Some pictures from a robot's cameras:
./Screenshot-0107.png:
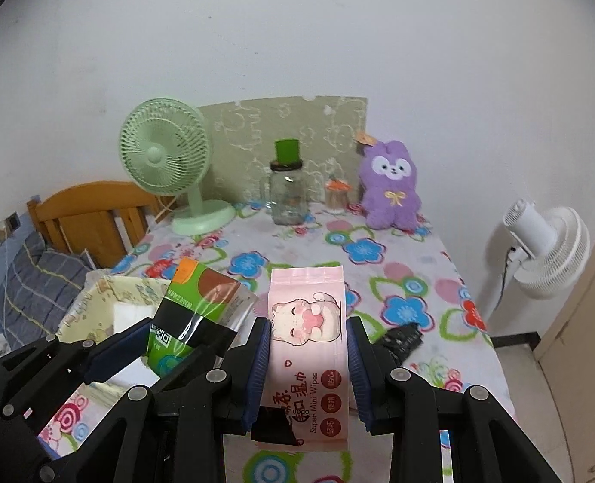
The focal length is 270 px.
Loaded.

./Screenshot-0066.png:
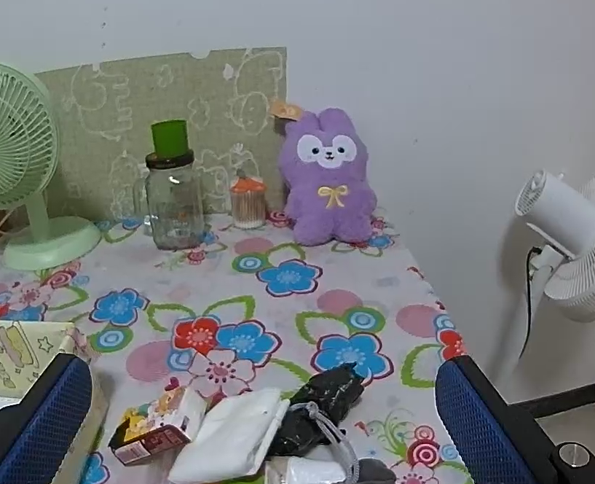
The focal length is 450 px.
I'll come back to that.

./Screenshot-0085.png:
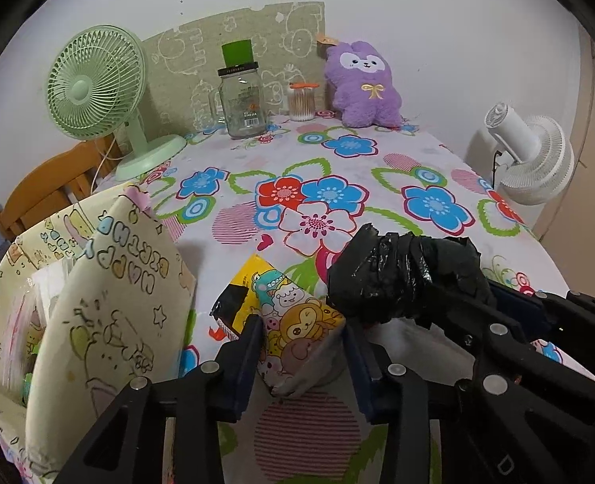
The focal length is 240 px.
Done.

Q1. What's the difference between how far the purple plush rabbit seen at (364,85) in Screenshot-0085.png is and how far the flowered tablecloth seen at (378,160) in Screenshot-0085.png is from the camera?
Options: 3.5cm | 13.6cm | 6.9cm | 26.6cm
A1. 6.9cm

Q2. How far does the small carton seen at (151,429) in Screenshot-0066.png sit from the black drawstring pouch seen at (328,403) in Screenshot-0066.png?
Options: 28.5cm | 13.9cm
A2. 13.9cm

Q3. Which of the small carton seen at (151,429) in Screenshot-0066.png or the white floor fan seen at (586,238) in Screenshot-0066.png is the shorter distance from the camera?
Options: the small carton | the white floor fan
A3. the small carton

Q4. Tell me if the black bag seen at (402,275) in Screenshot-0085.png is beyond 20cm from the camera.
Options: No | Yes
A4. No

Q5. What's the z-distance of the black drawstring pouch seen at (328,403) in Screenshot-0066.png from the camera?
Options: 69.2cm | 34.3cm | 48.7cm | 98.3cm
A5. 34.3cm

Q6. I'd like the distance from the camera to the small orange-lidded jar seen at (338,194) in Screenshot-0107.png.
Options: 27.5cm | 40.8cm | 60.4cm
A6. 60.4cm

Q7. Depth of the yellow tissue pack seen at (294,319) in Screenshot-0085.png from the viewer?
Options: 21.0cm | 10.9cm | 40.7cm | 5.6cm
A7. 10.9cm

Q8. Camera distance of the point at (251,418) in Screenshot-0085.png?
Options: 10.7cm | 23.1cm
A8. 10.7cm

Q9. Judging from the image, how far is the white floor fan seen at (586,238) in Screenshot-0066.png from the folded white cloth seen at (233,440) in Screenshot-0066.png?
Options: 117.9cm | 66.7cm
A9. 66.7cm

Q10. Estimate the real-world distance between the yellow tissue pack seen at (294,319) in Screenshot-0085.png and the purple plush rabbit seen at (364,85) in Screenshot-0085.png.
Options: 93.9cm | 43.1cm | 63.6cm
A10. 43.1cm

